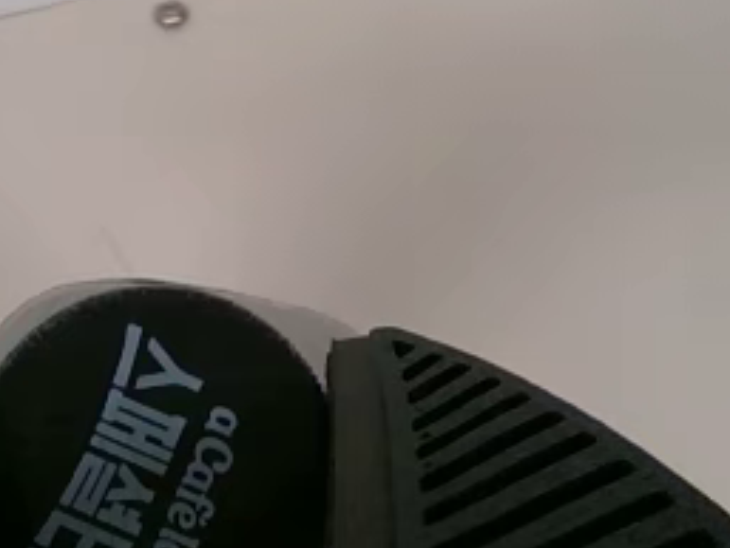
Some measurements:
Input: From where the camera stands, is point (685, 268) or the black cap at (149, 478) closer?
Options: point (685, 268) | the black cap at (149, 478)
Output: the black cap at (149, 478)
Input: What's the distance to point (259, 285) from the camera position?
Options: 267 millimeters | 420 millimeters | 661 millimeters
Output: 420 millimeters
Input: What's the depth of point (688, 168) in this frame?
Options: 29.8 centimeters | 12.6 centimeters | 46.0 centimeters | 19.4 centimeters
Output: 46.0 centimeters
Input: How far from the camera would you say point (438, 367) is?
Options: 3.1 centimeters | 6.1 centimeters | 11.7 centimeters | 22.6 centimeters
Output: 11.7 centimeters
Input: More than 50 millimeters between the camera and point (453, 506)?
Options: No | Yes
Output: Yes
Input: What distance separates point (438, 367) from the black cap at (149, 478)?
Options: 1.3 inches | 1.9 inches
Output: 1.3 inches
